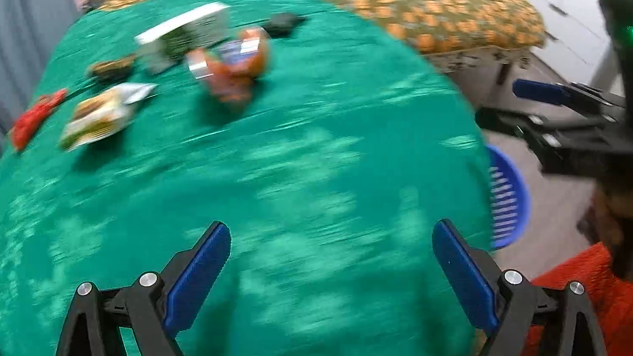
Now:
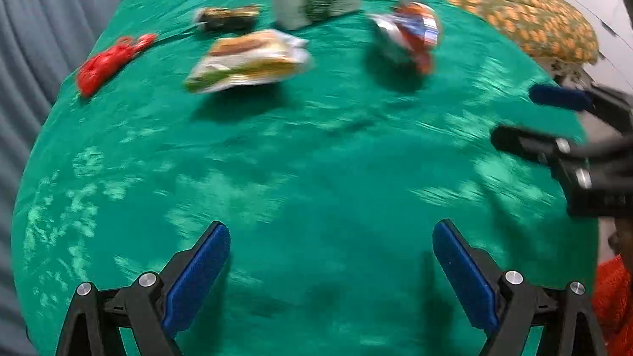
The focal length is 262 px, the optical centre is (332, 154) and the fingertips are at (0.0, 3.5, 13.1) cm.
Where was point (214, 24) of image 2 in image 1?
[102, 77]
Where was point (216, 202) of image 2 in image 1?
[72, 239]
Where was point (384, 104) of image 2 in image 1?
[187, 144]
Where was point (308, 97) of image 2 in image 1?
[139, 144]
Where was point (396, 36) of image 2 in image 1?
[203, 73]
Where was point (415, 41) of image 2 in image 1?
[226, 72]
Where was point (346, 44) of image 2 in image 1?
[192, 81]
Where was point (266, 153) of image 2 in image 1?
[100, 199]
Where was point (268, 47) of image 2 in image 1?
[102, 107]
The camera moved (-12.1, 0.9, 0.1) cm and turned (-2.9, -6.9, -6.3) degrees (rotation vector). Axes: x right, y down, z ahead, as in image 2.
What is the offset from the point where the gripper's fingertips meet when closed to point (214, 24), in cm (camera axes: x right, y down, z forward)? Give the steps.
In image 1: (102, 77)
Lens distortion: too large to triangulate
Estimated depth ~ 25.8 cm
Right of the camera ~ -13.9 cm
Down from the camera ~ -15.4 cm
From the fingertips = (right, down, depth) - fingertips = (-13.9, -15.4, 25.8) - (0.0, 3.5, 13.1) = (-13.9, -18.9, 12.7) cm
Between the fingers? no
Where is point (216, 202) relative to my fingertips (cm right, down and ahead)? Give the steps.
In image 1: (72, 239)
Lens distortion: too large to triangulate
Estimated depth ~ 13.9 cm
Right of the camera ~ -6.7 cm
Down from the camera ~ 2.8 cm
From the fingertips = (right, down, depth) - fingertips = (-6.7, 2.8, 13.9) - (0.0, 3.5, 13.1) = (-6.7, -0.7, 0.8) cm
Between the fingers? no
